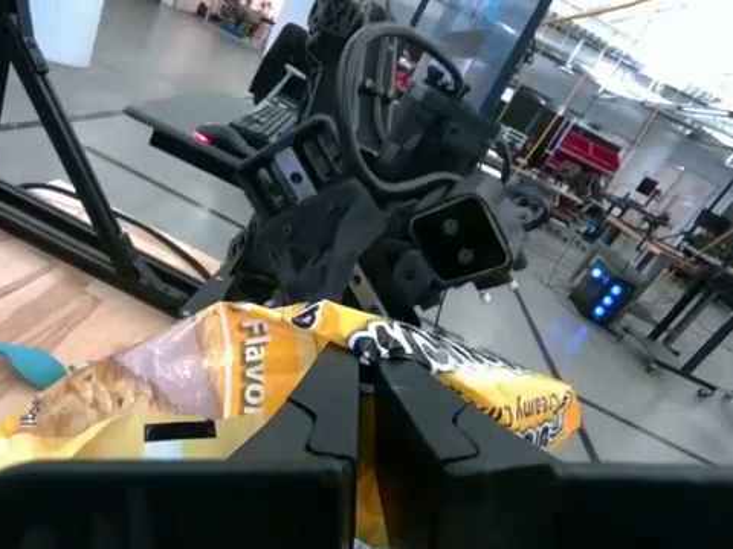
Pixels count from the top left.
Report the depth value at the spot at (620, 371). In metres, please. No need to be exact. 4.0 metres
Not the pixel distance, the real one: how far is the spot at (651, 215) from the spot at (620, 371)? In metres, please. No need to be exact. 1.9 metres
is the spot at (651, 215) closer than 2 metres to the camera nope
